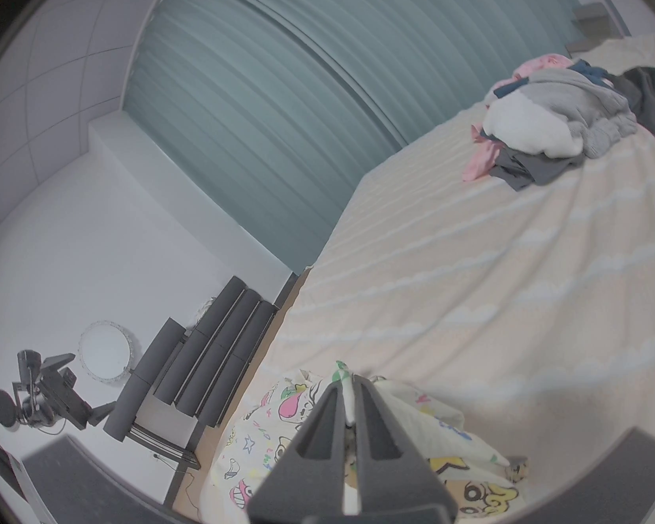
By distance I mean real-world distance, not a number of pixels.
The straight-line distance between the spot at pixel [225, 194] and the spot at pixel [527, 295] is 7.1 ft.
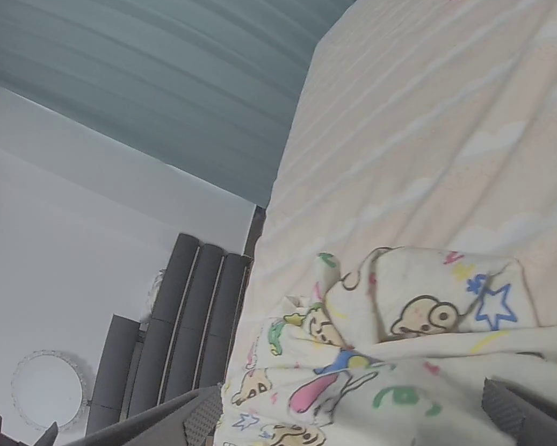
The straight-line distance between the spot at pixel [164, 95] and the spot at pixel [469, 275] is 6.3 ft.
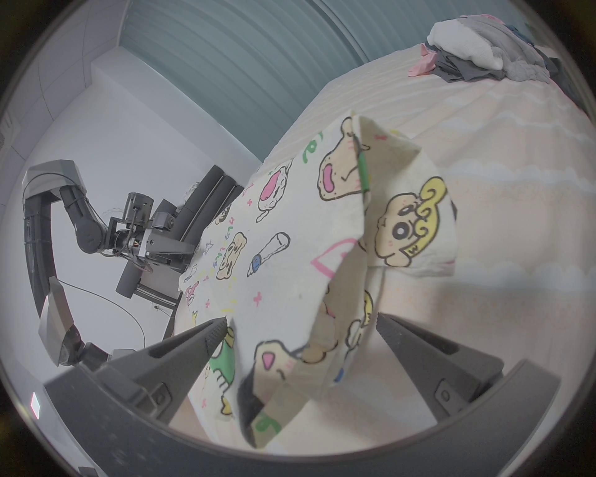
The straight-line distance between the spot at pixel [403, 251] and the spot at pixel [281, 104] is 5.8 ft.
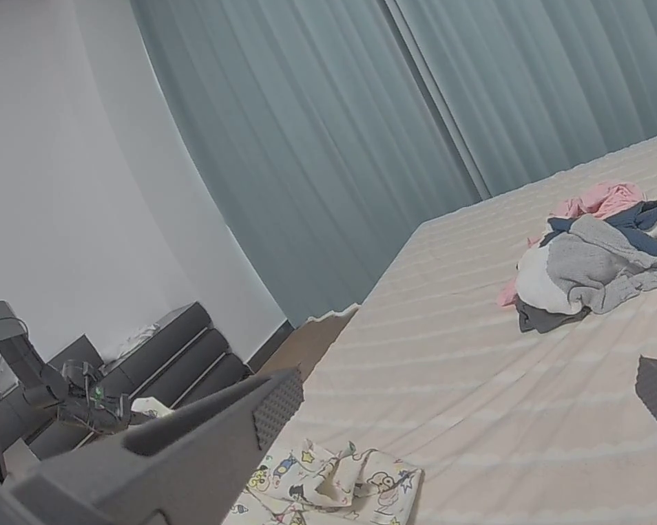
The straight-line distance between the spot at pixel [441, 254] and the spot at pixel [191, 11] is 6.8 ft.
